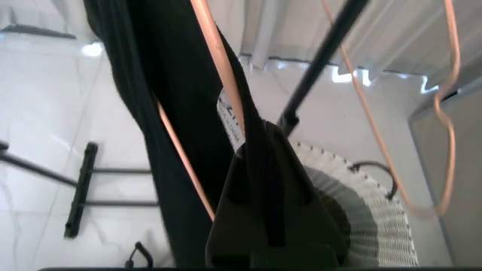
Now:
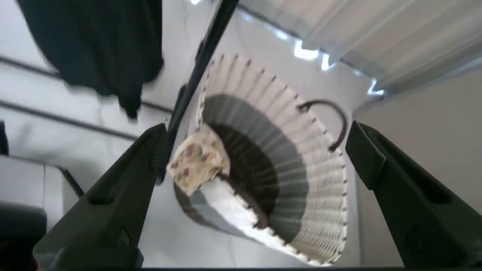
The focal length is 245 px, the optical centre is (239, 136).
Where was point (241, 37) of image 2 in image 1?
[281, 85]
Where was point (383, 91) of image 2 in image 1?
[438, 86]
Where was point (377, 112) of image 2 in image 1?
[435, 117]
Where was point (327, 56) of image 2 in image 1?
[366, 71]
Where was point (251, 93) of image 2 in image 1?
[305, 159]
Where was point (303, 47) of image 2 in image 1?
[339, 73]
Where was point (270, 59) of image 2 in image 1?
[312, 95]
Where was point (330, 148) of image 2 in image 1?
[387, 197]
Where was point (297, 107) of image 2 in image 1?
[348, 168]
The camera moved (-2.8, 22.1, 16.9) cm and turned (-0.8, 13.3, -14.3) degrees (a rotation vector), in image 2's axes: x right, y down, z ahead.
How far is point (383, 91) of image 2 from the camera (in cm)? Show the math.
Match in image 1: (438, 86)
Lens distortion: small
Without the rotation = (438, 86) rotated by (0.8, -13.3, 14.3) degrees = (363, 127)
Parallax in y = 127 − 91 = 36 px
Pixels from centre = 127 − 136 = -9 px
Depth = (focal length × move down − pixels from centre × move ahead) / parallax = (245 × 22.1 − (-9) × 16.9) / 36 = (5414.5 − (-152.1)) / 36 = 5566.6 / 36 = 154.6 cm
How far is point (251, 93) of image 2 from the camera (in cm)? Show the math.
Match in image 1: (305, 159)
Lens distortion: small
Without the rotation = (305, 159) rotated by (0.8, -13.3, 14.3) degrees = (240, 163)
Parallax in y = 163 − 93 = 70 px
Pixels from centre = 163 − 136 = 27 px
Depth = (focal length × move down − pixels from centre × move ahead) / parallax = (245 × 22.1 − 27 × 16.9) / 70 = (5414.5 − 456.3) / 70 = 4958.2 / 70 = 70.8 cm
